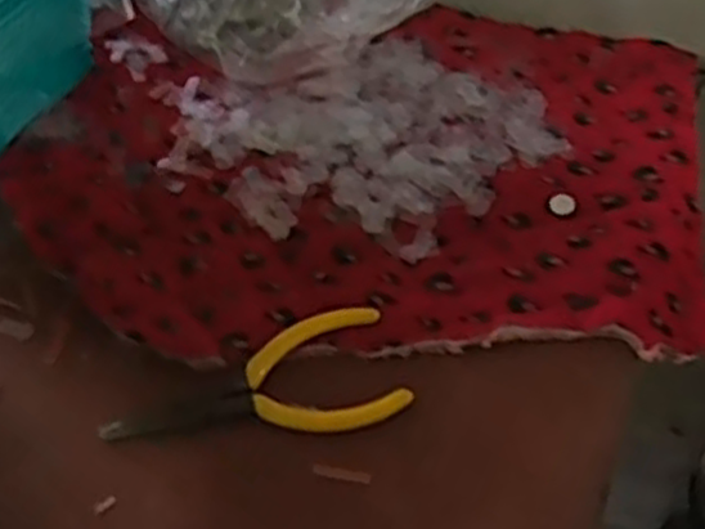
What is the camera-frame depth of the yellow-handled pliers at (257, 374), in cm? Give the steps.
Opposite edges: (98, 436), (380, 315)
Real size parallel to the image plane ~ 12.6 cm
Apparent size = sqrt((380 - 98)**2 + (436 - 315)**2) = 307 px
Focal length ~ 930 px
Depth = focal length * real size / apparent size = 930 * 12.6 / 307 = 38.2 cm
